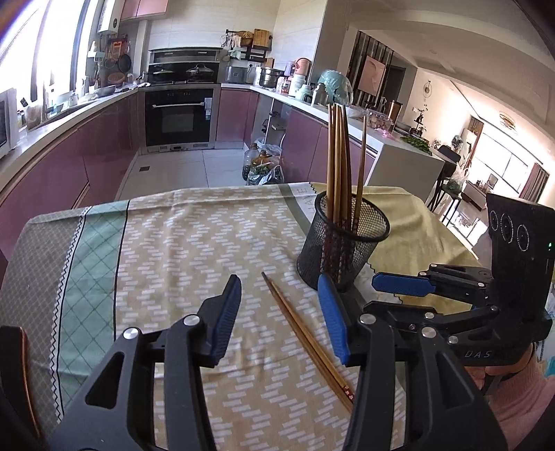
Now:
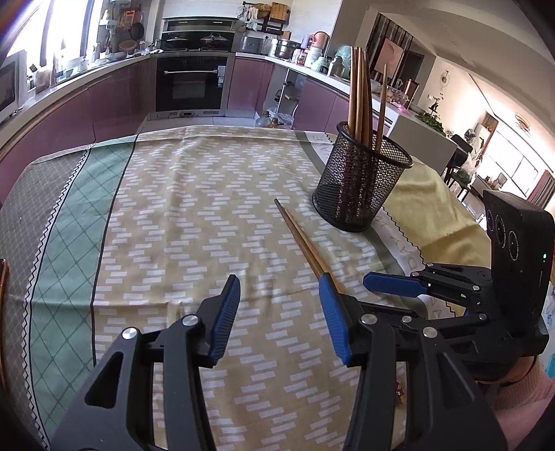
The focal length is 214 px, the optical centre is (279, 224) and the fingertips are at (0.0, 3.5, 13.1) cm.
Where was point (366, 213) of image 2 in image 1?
[347, 278]
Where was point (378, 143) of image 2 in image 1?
[357, 211]
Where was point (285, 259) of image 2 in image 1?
[273, 330]
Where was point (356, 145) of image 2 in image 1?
[334, 229]
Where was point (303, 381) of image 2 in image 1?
[293, 427]
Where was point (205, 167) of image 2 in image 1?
[196, 240]
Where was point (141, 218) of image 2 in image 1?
[144, 298]
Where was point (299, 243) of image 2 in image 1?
[285, 314]
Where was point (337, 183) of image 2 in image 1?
[321, 245]
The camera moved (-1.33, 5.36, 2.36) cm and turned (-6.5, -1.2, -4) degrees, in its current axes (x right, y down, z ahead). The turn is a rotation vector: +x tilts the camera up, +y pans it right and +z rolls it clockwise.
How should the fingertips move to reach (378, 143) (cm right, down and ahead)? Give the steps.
Same point in image 1: (357, 211)
Lens distortion: too large to triangulate
Estimated depth ≈ 21.3 cm
Right of the camera ≈ 11.4 cm
Down from the camera ≈ -9.2 cm
Offset = (right, down, depth) - fingertips = (11.4, -9.2, 21.3) - (0.0, 3.5, 13.1) = (11.4, -12.7, 8.2) cm
Between the fingers? no
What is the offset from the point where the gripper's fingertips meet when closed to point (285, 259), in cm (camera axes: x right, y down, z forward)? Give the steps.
Same point in image 1: (273, 330)
Lens distortion: too large to triangulate
Estimated depth ≈ 18.5 cm
Right of the camera = (x - centre x) × depth / focal length = (285 - 279) × 18.5 / 214 = 0.5 cm
Down from the camera = (y - centre y) × depth / focal length = (259 - 224) × 18.5 / 214 = 3.0 cm
Offset = (right, down, depth) - fingertips = (0.5, 3.0, 18.5) - (0.0, 3.5, 13.1) = (0.5, -0.5, 5.4) cm
Between the fingers? no
